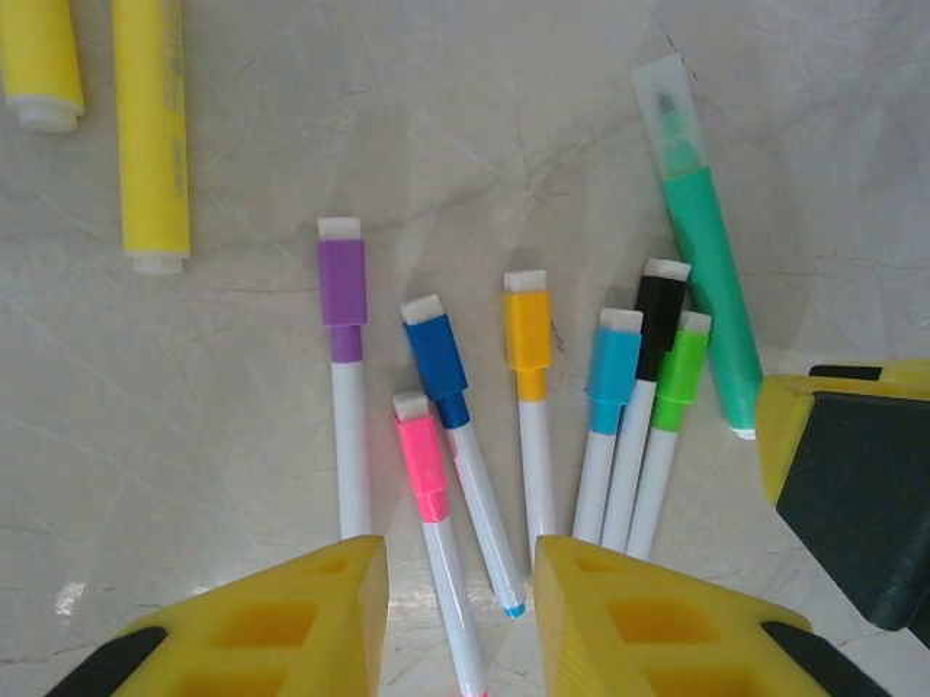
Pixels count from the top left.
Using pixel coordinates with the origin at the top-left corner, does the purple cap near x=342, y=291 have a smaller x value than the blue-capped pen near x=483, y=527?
Yes
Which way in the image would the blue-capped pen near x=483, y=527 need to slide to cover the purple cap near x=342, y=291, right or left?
Left
